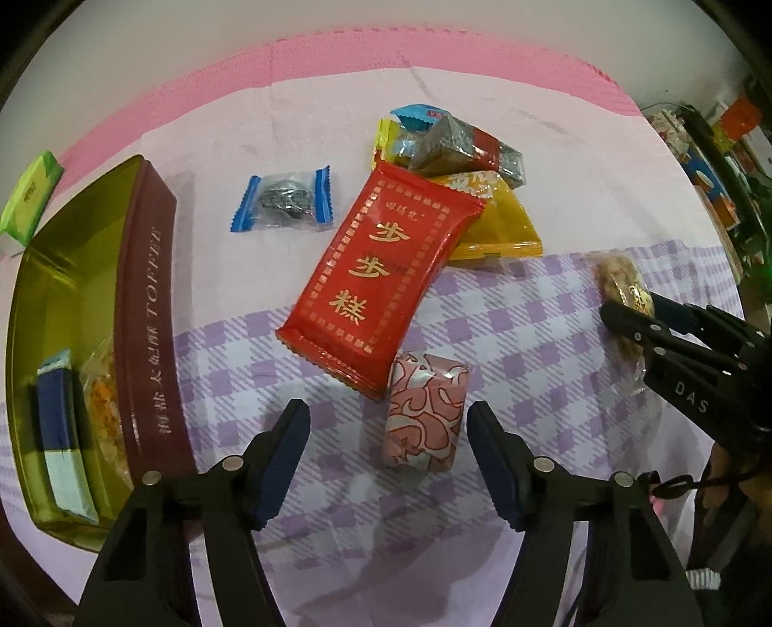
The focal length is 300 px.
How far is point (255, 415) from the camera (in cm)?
13.1
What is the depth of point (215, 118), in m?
0.190
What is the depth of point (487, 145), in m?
0.137
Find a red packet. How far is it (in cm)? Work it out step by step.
Pixel: (381, 280)
Endpoints: (327, 246), (422, 297)
Size in pixels = √((422 − 327)² + (297 − 246)²) = 108 px
Physical size ≈ 5.2 cm
Distance from the camera = focal length × physical size ÷ size in pixels = 300 × 5.2 ÷ 108 = 14.4 cm
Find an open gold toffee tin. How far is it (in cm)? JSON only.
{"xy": [145, 290], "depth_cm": 11.8}
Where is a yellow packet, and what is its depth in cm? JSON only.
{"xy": [497, 227], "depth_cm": 14.1}
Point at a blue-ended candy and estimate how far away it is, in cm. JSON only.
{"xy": [285, 200], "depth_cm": 14.9}
